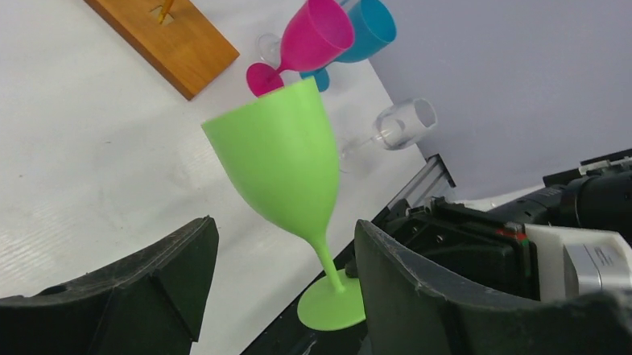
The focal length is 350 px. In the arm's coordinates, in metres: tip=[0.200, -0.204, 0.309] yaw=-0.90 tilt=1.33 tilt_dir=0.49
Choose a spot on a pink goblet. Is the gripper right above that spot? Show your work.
Pink goblet: pixel (317, 37)
Spot straight below the gripper: (128, 284)
Offset right in the picture ≈ 0.139 m
Offset up in the picture ≈ 0.301 m
Picture right, in the arm's axes = (cos(yaw), sin(yaw)) = (cos(-0.90), sin(-0.90)) = (0.622, -0.783)
Picture up, in the arm's axes = (-sin(yaw), cos(yaw)) = (0.783, 0.622)
Move = offset right · picture right + offset up · picture up = 0.139 · (0.622, -0.783) + 0.301 · (0.783, 0.622) = (0.322, 0.078) m
Goal = tip + move = (0.200, -0.204) + (0.322, 0.078) = (0.522, -0.126) m
Distance to move = √(0.322² + 0.078²) = 0.331 m
Lined up (within 0.02 m)? 0.331 ≥ 0.02, so no
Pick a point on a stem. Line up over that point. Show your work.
Stem: pixel (320, 246)
Spot straight below the gripper: (128, 284)
Offset right in the picture ≈ 0.086 m
Offset up in the picture ≈ 0.016 m
Picture right, in the arm's axes = (cos(yaw), sin(yaw)) = (cos(-0.90), sin(-0.90)) = (0.622, -0.783)
Picture up, in the arm's axes = (-sin(yaw), cos(yaw)) = (0.783, 0.622)
Move = offset right · picture right + offset up · picture up = 0.086 · (0.622, -0.783) + 0.016 · (0.783, 0.622) = (0.066, -0.057) m
Goal = tip + move = (0.200, -0.204) + (0.066, -0.057) = (0.266, -0.261) m
Distance to move = √(0.066² + (-0.057)²) = 0.087 m
Already lined up (within 0.02 m)? 0.087 ≥ 0.02, so no
